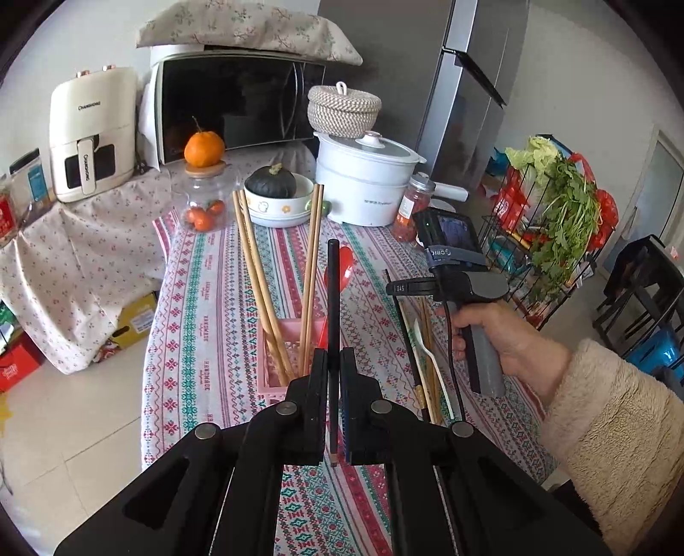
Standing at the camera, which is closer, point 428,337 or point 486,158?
point 428,337

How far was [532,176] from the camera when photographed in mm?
415

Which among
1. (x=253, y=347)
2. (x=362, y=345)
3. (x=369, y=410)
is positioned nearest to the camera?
(x=369, y=410)

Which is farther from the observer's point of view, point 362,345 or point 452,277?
point 362,345

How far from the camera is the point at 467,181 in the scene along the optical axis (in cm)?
109.0

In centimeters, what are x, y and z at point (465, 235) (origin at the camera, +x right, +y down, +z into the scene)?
(15.3, -6.2, 27.5)

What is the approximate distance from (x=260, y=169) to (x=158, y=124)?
10.29 inches

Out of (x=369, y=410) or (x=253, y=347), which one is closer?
(x=369, y=410)

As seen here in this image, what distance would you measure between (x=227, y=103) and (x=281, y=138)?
207mm

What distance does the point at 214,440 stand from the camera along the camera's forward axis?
63 millimetres

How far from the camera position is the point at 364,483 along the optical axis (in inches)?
8.75

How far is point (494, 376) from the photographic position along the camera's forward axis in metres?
0.218

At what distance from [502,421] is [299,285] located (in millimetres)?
382

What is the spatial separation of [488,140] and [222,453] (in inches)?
59.33

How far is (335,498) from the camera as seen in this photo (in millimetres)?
207

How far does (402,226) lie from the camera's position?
559mm

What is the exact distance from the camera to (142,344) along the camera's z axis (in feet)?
1.946

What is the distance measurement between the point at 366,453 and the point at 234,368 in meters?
0.277

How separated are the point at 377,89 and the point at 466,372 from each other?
0.834 m

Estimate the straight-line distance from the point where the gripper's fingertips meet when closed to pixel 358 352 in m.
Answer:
0.233

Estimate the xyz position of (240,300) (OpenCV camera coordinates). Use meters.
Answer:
(-0.142, 0.018, 0.379)

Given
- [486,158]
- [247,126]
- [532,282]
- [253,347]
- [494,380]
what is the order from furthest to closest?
[486,158]
[247,126]
[532,282]
[253,347]
[494,380]

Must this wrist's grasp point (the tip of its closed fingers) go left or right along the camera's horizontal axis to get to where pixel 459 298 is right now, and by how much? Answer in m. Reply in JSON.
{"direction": "right", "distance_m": 0.126}

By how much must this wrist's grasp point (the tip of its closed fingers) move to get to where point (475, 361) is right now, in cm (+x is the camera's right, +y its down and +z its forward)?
(14.5, 3.9, 10.4)

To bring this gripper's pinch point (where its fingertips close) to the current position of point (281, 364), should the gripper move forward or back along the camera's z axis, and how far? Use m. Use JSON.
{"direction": "forward", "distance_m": 0.109}

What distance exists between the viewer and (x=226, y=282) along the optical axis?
39.7 cm

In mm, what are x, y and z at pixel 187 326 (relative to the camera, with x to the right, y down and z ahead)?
(-205, 53, 324)
